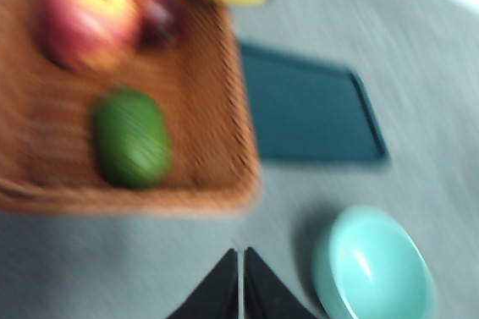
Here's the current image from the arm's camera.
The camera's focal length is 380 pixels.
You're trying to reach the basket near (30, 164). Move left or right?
Confirmed: left.

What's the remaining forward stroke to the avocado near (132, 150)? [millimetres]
Estimated 148 millimetres.

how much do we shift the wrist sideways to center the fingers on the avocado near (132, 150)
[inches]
Approximately 3.0 inches left.

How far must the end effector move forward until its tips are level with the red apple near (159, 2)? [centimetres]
The red apple near (159, 2): 25.7 centimetres.

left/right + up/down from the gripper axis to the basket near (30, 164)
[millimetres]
Go 153 millimetres left and 25 millimetres down.

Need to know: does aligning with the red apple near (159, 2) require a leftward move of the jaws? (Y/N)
Y

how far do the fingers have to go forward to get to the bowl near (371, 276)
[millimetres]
About 232 millimetres, forward only.

